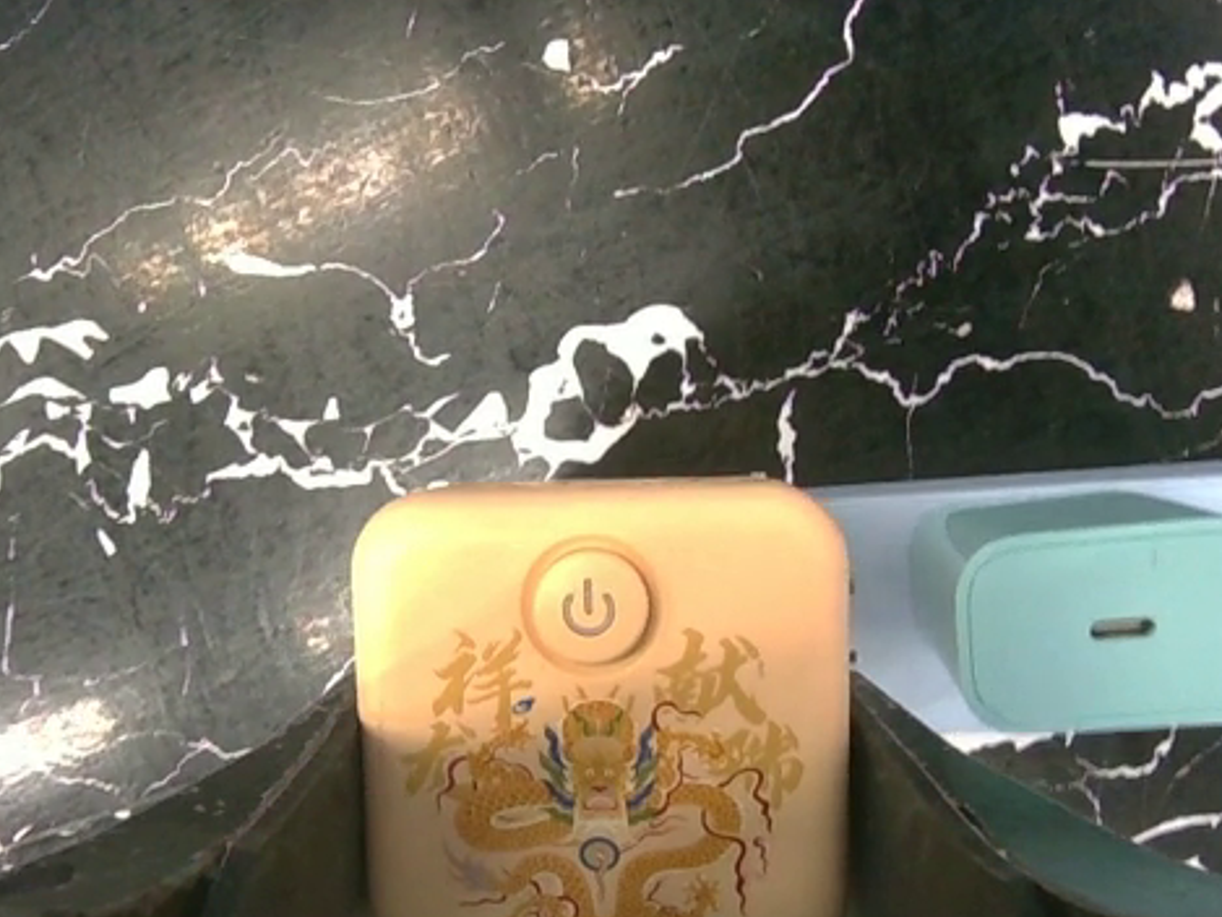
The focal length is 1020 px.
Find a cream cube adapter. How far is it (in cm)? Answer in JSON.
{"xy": [600, 668], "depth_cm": 11.2}
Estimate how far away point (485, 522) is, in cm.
11.3
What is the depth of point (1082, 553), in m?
0.132
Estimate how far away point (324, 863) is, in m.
0.106
